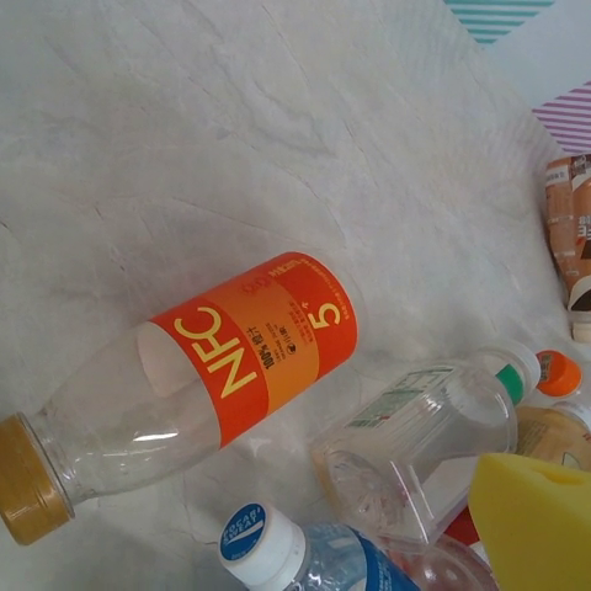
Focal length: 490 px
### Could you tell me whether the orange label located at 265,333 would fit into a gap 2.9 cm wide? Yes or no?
no

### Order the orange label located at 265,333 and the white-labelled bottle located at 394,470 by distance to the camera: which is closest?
orange label

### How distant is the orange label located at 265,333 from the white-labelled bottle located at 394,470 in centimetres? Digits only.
9.6

